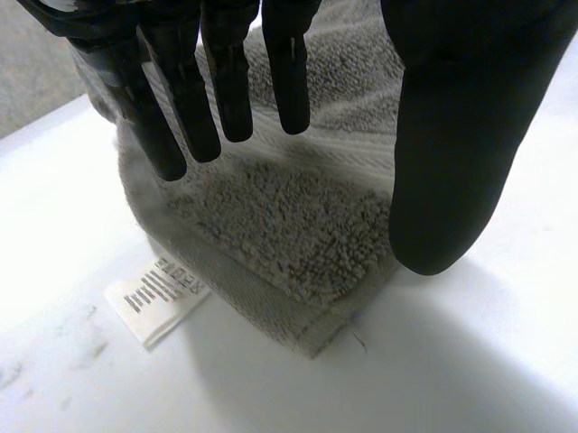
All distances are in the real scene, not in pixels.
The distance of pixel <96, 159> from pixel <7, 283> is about 17.0 cm.
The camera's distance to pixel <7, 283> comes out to 30.1 cm.
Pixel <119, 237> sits 30.4 cm from the camera.
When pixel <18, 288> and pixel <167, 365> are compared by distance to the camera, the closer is pixel <167, 365>.
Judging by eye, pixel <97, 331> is 24.4 cm from the camera.
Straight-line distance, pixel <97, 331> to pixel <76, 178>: 22.5 cm.
